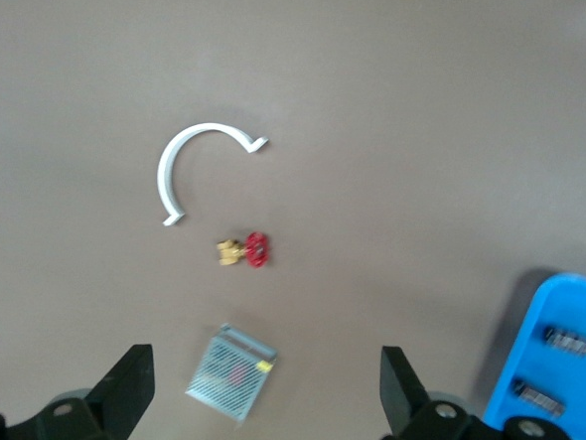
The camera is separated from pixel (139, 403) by 13.7 cm.
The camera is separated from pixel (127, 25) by 57.5 cm.
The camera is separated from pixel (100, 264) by 63.9 cm.
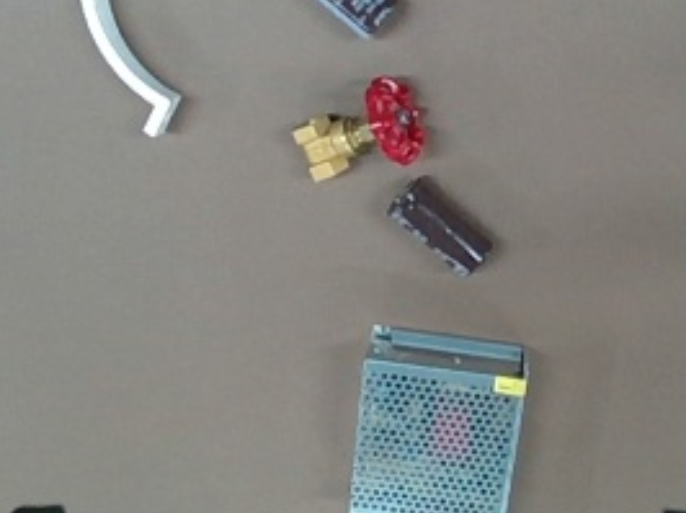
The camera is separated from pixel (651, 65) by 56.5 cm.
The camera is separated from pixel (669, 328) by 61.4 cm.
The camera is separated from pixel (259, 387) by 67.0 cm.
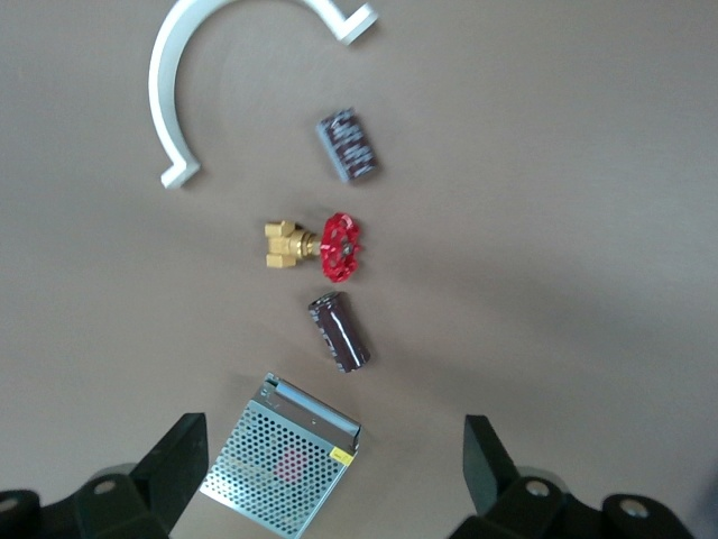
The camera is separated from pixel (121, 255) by 38.0 cm.
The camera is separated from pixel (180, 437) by 13.1 cm.
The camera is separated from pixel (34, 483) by 44.9 cm.
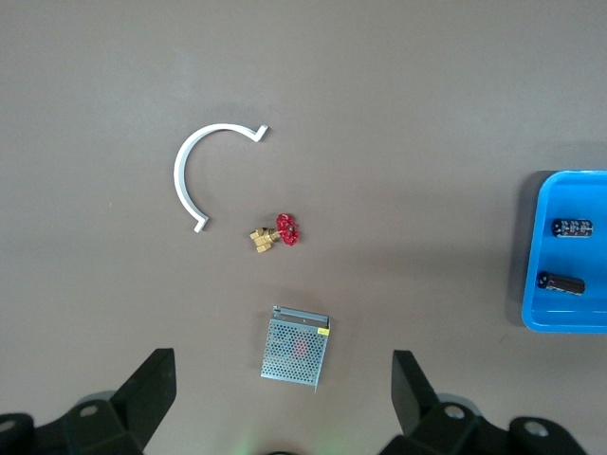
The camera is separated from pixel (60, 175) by 59.7 cm.
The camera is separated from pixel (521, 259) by 60.6 cm.
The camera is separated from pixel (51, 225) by 61.6 cm.
